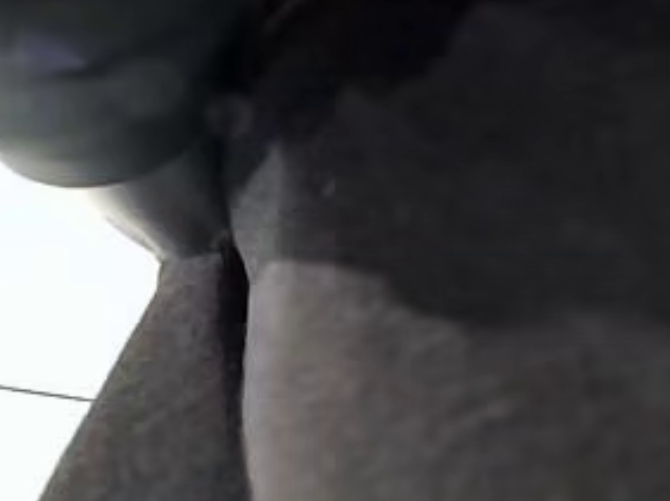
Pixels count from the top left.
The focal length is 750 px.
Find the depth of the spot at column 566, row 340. I'd estimate 6.1 cm.
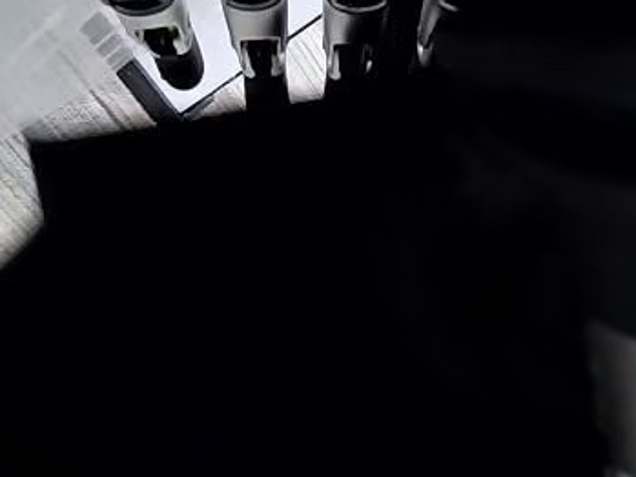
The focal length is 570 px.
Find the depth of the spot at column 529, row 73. I'd estimate 7.4 cm.
